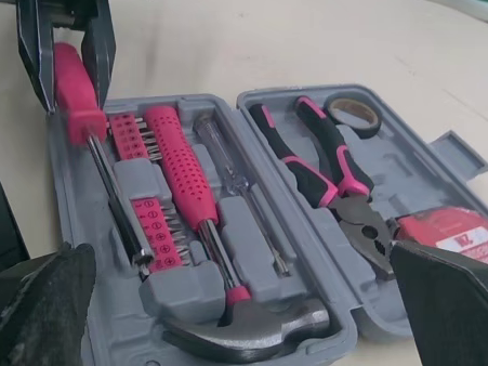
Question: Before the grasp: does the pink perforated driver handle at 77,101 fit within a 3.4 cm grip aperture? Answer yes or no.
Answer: Yes.

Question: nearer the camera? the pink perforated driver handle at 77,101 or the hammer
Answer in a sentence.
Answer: Weighing the pink perforated driver handle at 77,101 against the hammer for camera distance, the nearer is the hammer.

